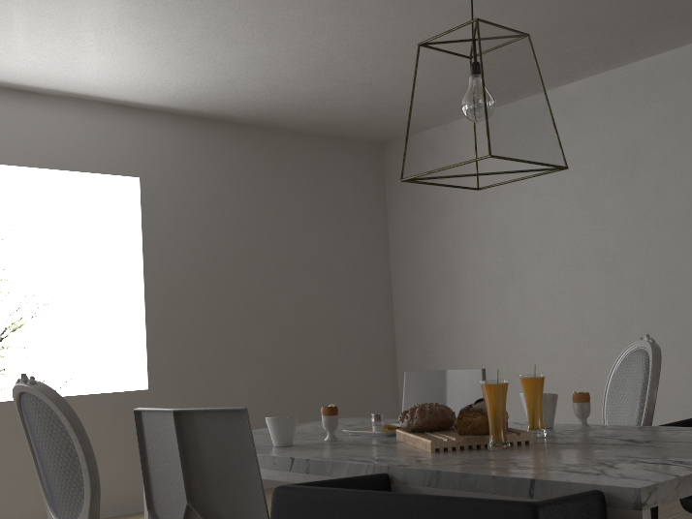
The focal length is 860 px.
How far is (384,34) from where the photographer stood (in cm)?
424

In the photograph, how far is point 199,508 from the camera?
5.85 feet

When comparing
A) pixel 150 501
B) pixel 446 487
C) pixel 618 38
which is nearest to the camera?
pixel 446 487

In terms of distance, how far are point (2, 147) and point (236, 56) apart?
1.38 metres

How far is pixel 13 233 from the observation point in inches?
199

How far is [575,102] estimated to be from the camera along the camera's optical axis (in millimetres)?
5193

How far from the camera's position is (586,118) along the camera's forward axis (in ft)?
16.8

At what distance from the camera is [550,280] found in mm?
5290

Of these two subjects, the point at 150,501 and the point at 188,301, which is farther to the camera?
the point at 188,301

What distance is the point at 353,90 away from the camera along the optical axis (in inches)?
201

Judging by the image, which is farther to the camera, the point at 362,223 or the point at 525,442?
the point at 362,223

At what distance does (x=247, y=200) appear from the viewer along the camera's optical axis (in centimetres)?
564

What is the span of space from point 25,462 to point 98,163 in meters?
1.71

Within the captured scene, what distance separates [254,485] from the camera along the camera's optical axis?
1714 mm

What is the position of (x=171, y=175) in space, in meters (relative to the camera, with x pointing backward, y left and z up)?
(-5.30, 1.07, 0.51)

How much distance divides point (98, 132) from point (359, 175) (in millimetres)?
2002

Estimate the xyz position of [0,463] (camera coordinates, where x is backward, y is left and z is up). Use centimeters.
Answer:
(-444, 179, -105)

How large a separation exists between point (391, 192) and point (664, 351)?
2442 mm

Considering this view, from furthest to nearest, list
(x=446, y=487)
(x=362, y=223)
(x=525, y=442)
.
(x=362, y=223) > (x=525, y=442) > (x=446, y=487)

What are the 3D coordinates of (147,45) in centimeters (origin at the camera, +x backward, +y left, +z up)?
(-420, 96, 104)

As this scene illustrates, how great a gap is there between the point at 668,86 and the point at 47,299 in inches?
148

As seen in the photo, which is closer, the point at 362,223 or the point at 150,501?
the point at 150,501

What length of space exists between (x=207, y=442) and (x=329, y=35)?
2.86m
